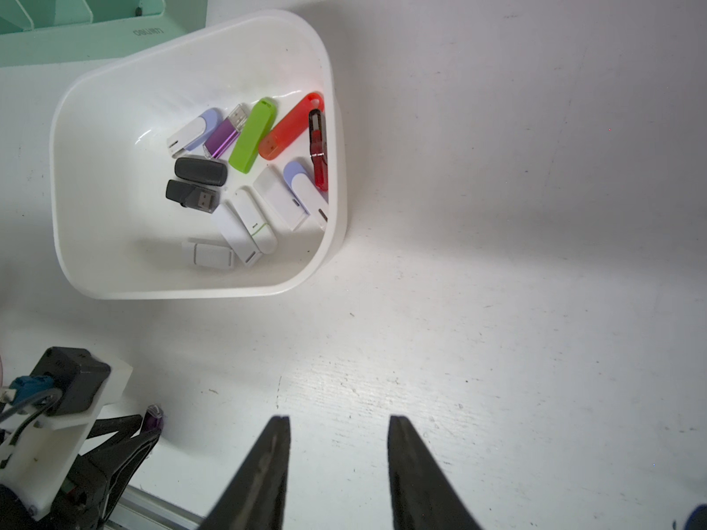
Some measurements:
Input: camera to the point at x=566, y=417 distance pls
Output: approx. 20.4 centimetres
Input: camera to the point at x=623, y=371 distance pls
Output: approx. 19.7 centimetres
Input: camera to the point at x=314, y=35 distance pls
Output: approx. 16.9 centimetres
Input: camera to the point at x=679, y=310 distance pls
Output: approx. 19.0 centimetres
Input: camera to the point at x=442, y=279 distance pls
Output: approx. 21.8 centimetres
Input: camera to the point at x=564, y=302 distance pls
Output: approx. 20.3 centimetres
